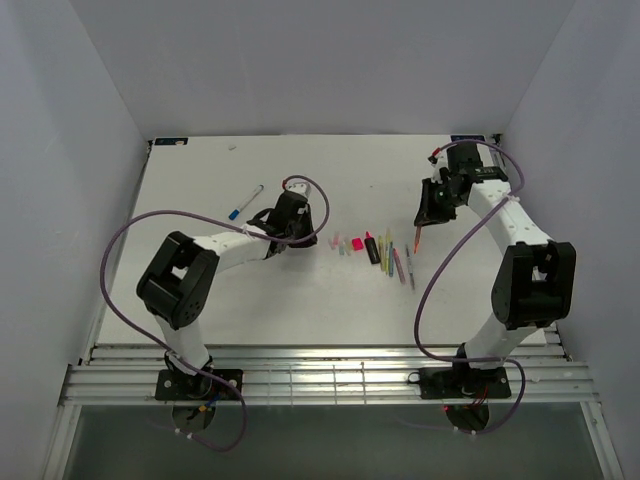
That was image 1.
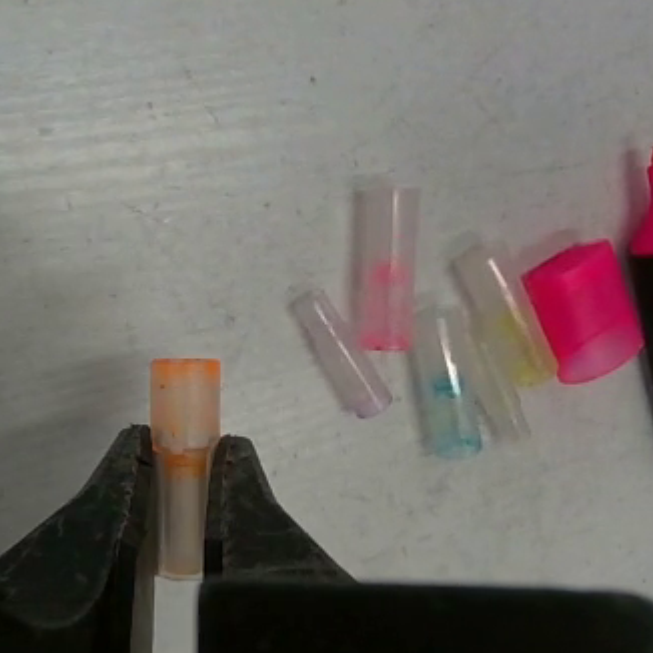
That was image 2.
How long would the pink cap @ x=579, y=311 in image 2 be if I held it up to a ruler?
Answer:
3.4cm
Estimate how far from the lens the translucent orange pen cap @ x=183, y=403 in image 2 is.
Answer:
13.6cm
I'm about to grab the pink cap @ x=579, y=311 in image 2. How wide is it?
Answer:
2.4cm
